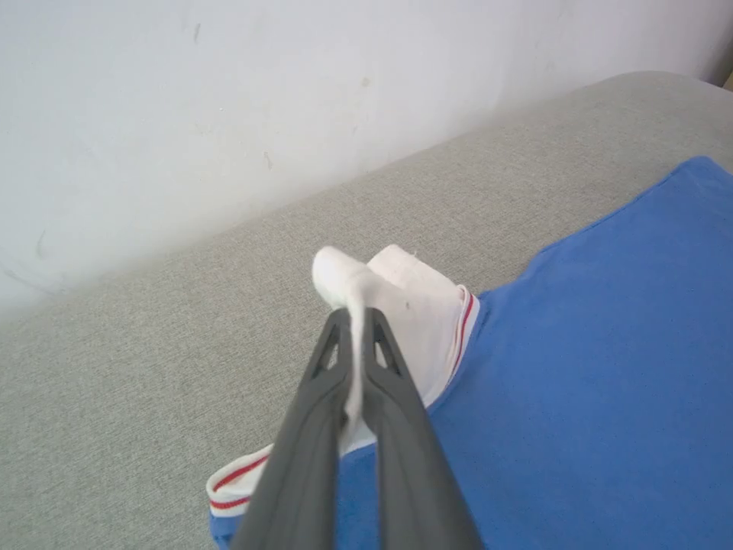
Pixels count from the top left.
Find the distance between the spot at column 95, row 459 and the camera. Maybe 20.5 cm.
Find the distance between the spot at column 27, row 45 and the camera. Maybe 23.6 cm.
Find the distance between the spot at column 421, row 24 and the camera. Maybe 37.1 cm.
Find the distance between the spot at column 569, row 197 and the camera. Maybe 30.3 cm.
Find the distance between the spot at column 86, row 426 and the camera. Maybe 21.9 cm.
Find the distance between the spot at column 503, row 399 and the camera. Maybe 20.2 cm.
